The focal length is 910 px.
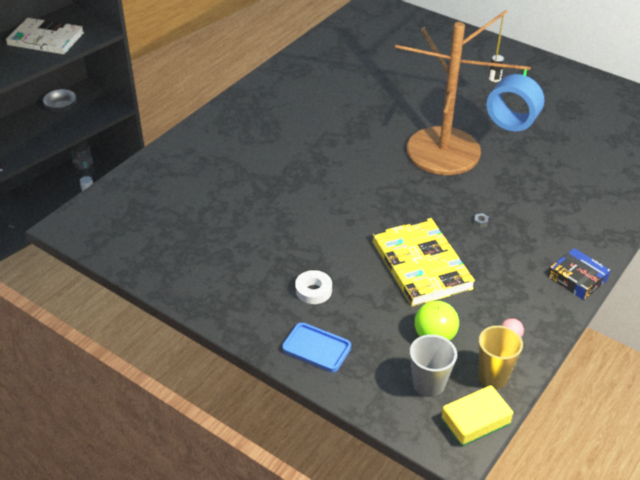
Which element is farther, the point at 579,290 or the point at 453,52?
the point at 453,52

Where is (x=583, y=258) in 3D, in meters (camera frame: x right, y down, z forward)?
(0.493, 0.035, 1.710)

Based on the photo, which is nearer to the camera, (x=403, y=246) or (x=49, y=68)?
(x=403, y=246)

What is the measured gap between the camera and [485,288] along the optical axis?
1.691m

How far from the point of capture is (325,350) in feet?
5.172

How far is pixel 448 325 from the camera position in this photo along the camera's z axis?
154.9 cm

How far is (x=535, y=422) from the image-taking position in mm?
2495

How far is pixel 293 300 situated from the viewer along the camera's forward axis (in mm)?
1665

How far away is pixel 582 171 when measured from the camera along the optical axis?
1.942 m

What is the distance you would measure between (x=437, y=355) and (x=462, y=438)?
151 mm

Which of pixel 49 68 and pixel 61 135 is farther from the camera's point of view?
pixel 61 135

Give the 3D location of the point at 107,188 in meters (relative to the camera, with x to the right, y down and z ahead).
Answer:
(-0.439, -0.106, 1.890)

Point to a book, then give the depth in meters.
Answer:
(422, 262), 1.708 meters

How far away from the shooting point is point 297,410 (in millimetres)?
2518

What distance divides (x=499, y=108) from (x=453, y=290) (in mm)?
394

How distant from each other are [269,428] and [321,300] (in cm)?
92.0

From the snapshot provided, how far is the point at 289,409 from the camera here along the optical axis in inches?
99.21

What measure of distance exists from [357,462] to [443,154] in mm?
900
